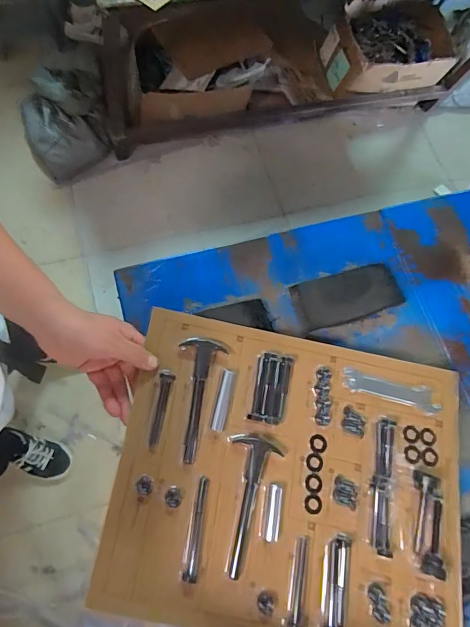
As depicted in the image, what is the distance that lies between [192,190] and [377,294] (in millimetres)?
1281

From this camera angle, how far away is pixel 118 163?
62.26 inches

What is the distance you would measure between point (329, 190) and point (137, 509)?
167.5 centimetres

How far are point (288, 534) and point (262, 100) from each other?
6.173 ft

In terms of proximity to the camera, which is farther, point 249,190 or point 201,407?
point 249,190

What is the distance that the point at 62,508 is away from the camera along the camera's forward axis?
1.342 m

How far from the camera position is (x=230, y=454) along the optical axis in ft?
1.602

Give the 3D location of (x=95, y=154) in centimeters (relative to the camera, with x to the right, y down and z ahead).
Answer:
(-57.8, -66.0, 154.5)

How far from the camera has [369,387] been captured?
1.781 feet

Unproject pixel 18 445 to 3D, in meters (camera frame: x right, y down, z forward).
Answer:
(-0.678, 0.405, 1.261)

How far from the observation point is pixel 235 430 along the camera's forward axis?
0.495 meters

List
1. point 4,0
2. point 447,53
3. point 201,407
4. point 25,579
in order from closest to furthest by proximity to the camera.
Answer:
point 201,407 → point 25,579 → point 4,0 → point 447,53

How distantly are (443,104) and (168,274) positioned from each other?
2.303m

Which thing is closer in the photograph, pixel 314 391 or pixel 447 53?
pixel 314 391

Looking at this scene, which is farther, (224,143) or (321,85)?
(321,85)

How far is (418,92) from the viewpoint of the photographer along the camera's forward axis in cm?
201.2

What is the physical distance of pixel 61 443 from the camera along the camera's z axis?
4.520 feet

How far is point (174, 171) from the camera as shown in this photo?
5.496 feet

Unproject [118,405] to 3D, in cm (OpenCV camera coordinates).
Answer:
(-13.7, 10.4, 47.5)

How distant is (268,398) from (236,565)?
0.172 m

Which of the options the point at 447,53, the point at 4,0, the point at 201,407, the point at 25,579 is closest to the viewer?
the point at 201,407

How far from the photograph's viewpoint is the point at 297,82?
184.8 centimetres

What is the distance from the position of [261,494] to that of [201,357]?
160mm
